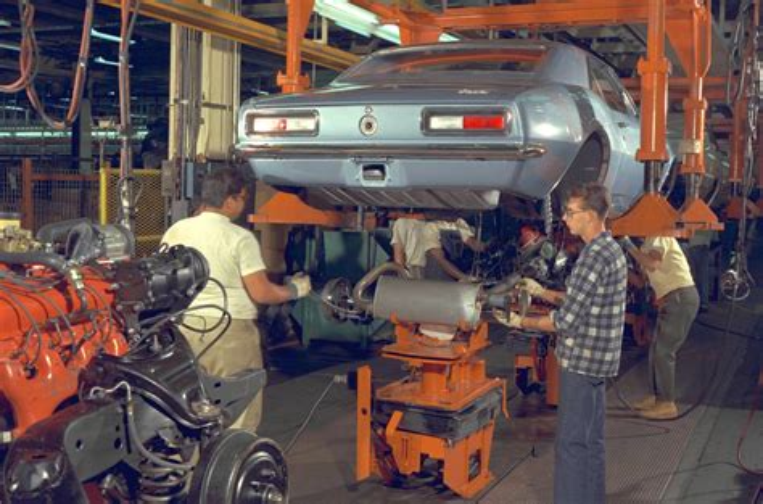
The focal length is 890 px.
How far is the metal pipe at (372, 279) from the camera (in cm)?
486.3
